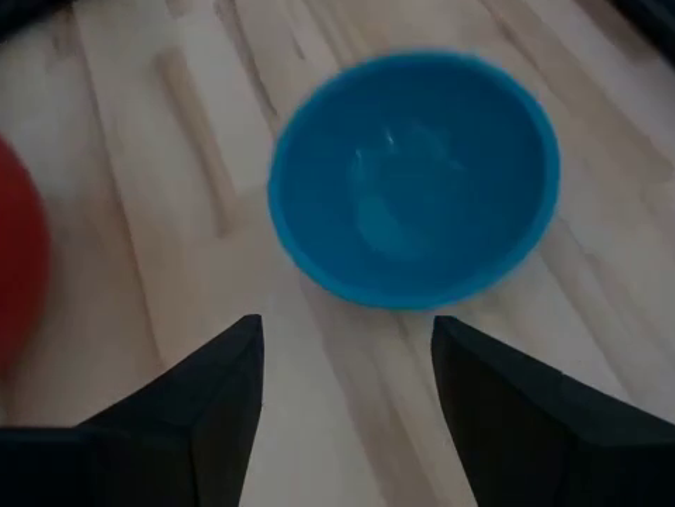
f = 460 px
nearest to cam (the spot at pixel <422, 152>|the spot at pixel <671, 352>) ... The spot at pixel <671, 352>
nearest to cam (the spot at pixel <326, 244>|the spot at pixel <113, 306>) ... The spot at pixel <326, 244>
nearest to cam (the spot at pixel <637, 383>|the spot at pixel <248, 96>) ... The spot at pixel <637, 383>
